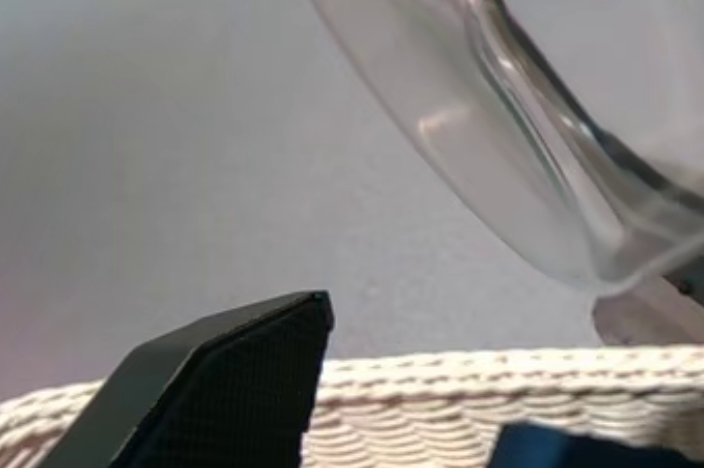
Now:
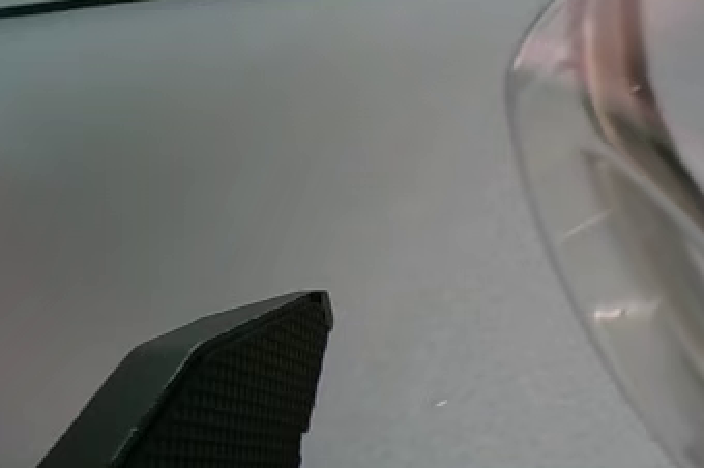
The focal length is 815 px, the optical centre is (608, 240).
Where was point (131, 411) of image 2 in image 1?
on the gripper
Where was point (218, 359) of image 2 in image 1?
on the gripper
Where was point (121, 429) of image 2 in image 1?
on the gripper
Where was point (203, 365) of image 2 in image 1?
on the gripper
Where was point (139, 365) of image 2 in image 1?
on the gripper
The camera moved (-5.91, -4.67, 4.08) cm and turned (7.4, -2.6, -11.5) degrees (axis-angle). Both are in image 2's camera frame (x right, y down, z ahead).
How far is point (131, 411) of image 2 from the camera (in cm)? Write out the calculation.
Match in image 1: it moves with the camera, so can't triangulate
Estimated depth ≈ 7.0 cm
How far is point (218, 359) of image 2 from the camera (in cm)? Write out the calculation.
Match in image 1: it moves with the camera, so can't triangulate
Estimated depth ≈ 7.9 cm
